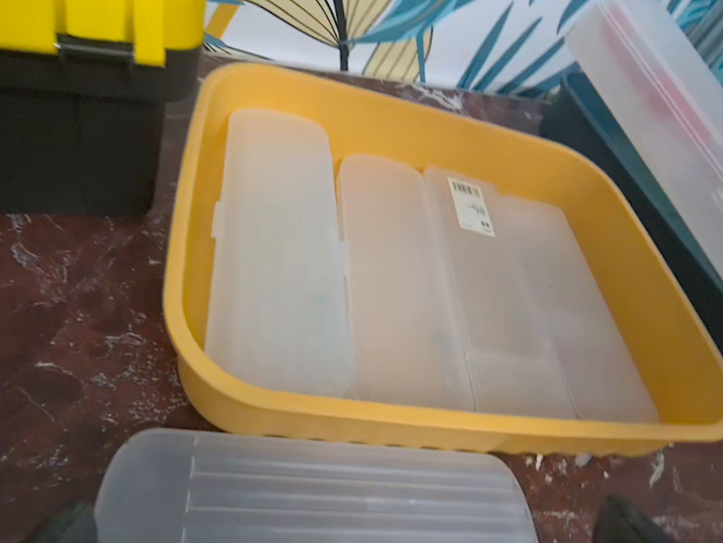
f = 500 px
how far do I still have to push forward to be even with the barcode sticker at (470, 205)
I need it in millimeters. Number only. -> 317
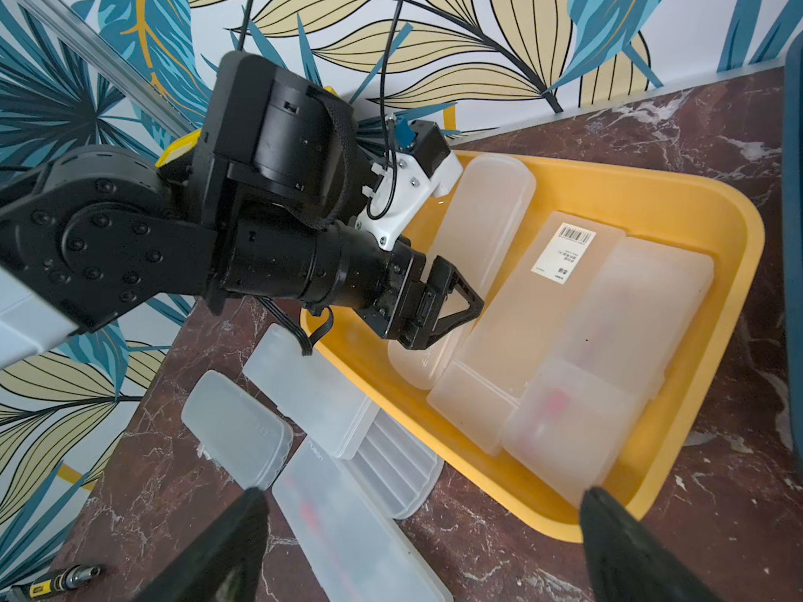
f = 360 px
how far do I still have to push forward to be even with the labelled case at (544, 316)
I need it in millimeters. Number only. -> 209
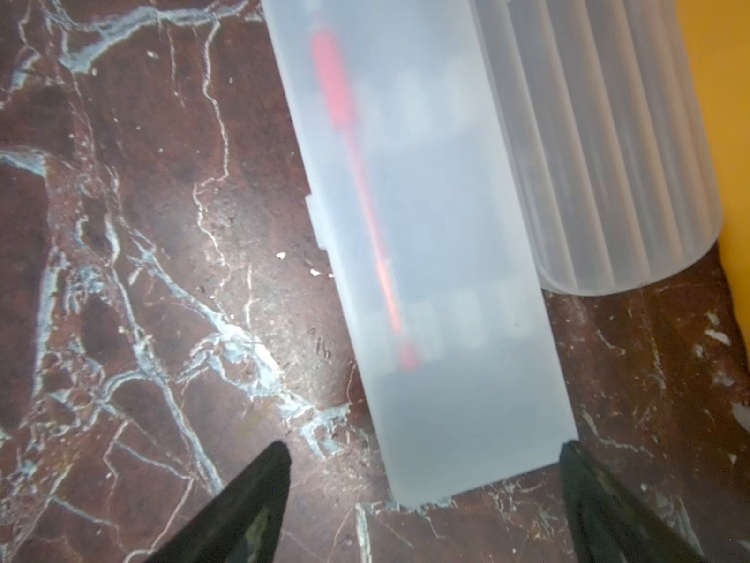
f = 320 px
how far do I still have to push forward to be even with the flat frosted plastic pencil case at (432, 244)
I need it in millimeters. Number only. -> 45
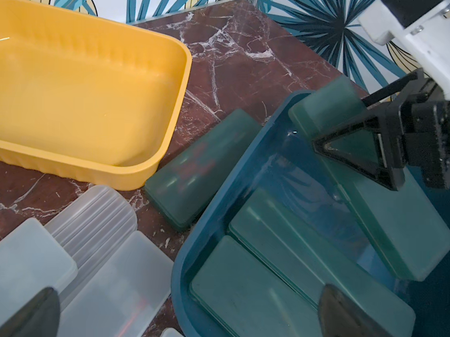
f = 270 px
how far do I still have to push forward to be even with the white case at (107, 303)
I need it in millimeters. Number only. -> 102
